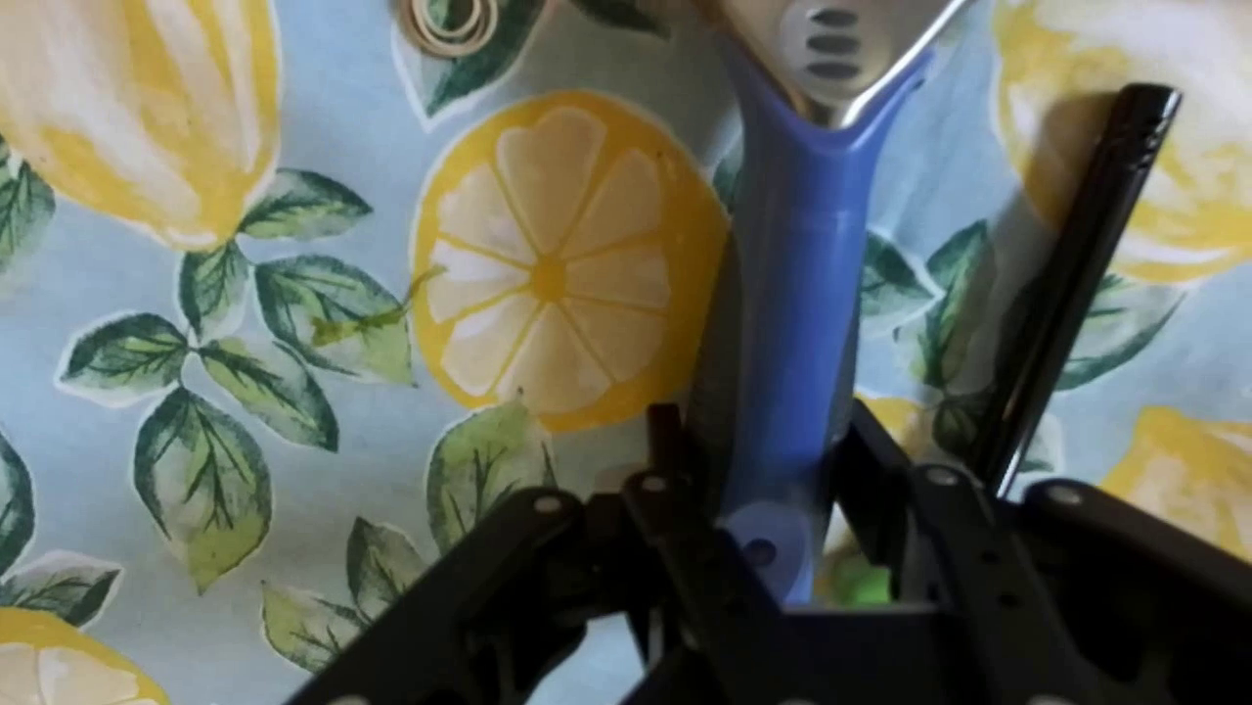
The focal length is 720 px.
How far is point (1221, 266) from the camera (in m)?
0.168
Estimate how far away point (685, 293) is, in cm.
16.6
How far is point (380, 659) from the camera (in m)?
0.085
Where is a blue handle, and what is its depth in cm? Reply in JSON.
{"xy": [802, 202], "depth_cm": 12.5}
